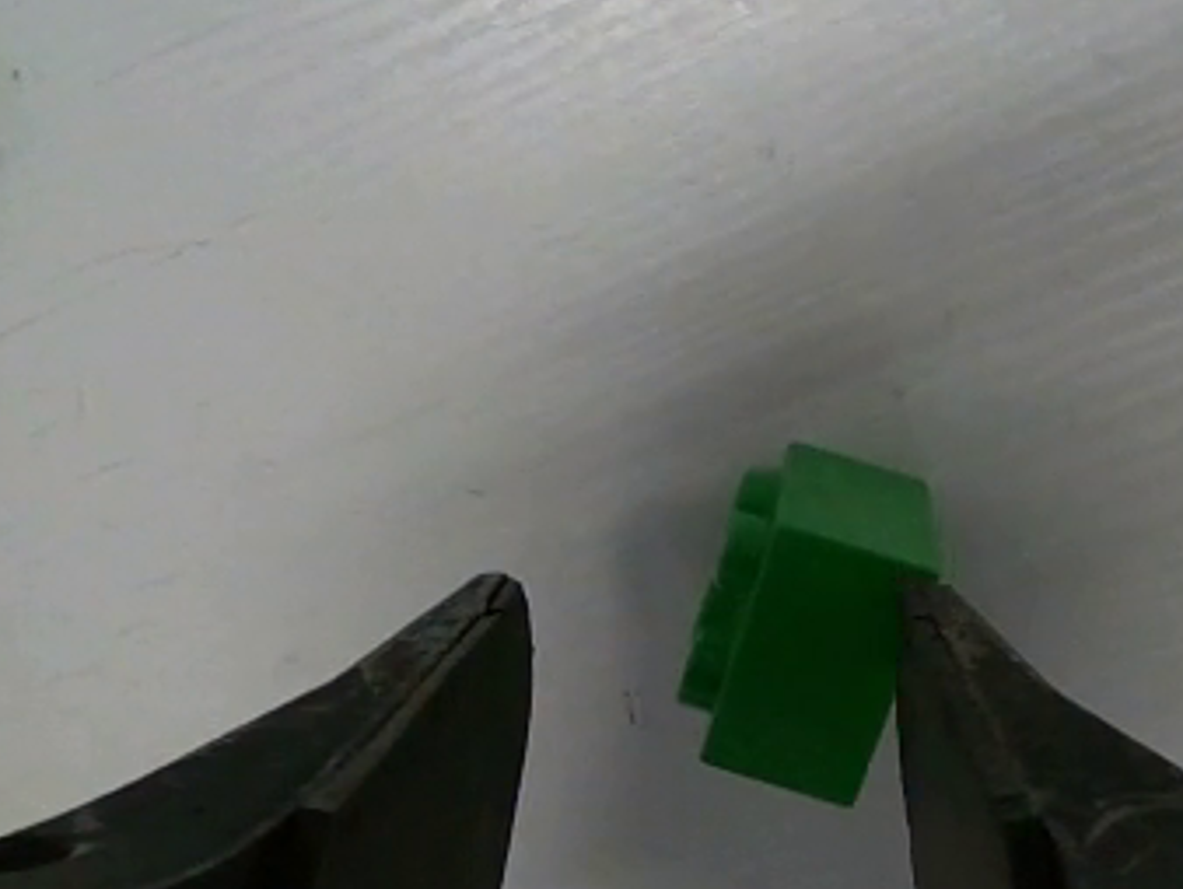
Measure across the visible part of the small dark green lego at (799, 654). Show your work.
Physical size ≈ 4.1 cm
Edges: (760, 780), (860, 463)
Size in pixels = √((860 − 760)² + (780 − 463)²) = 332 px
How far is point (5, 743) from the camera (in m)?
0.20
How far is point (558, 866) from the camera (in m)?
0.20
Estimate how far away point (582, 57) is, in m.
0.17
